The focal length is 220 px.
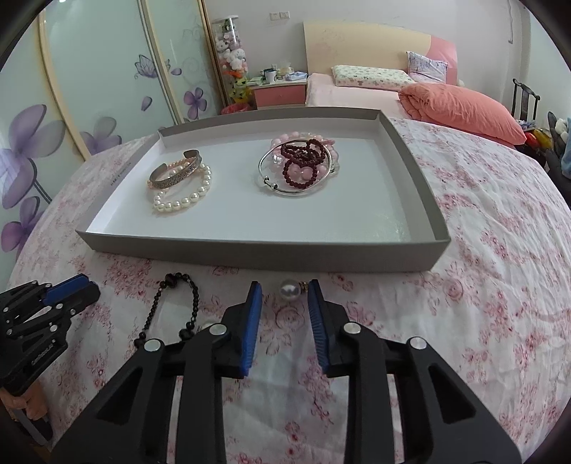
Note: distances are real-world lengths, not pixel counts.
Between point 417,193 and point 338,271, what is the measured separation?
9.0cm

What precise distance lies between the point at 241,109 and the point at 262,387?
2030mm

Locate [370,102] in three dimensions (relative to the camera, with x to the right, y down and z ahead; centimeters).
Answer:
(51.3, -78.0, 109.0)

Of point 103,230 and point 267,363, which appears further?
point 103,230

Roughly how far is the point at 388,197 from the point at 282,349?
146 millimetres

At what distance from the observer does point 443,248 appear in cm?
10.5

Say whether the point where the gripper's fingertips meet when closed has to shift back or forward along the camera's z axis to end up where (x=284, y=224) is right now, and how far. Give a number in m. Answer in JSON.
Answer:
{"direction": "forward", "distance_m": 0.040}

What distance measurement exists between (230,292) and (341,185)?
0.424ft

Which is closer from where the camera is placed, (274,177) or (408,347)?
(408,347)

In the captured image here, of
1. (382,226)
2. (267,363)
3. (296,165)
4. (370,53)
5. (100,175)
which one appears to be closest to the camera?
(267,363)

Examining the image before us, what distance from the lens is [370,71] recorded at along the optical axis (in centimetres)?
131.6

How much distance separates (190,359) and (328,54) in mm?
2138

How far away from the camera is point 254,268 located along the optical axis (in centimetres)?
14.3

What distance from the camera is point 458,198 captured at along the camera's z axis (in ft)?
0.55

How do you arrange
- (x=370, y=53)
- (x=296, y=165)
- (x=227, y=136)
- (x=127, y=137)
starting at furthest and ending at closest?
(x=370, y=53)
(x=127, y=137)
(x=227, y=136)
(x=296, y=165)

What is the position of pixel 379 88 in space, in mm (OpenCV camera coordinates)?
(698, -1053, 1261)

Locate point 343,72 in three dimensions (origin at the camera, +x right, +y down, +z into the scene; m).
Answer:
(0.448, -1.213, 1.315)

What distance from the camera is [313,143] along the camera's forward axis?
0.678ft

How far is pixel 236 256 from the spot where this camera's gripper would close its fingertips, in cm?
3.8

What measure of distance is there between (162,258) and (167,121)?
1.51 metres

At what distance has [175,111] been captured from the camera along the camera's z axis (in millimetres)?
1258

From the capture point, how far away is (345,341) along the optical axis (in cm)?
7.3

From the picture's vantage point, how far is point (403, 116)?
3.174 ft

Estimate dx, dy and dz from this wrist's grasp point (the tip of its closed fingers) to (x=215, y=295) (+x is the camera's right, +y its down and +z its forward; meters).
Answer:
(-0.048, 0.006, 0.009)

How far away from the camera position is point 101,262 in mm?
167

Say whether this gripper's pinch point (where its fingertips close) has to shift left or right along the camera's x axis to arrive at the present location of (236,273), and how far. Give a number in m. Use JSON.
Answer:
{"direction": "left", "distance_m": 0.035}

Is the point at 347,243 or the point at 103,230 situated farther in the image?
the point at 103,230
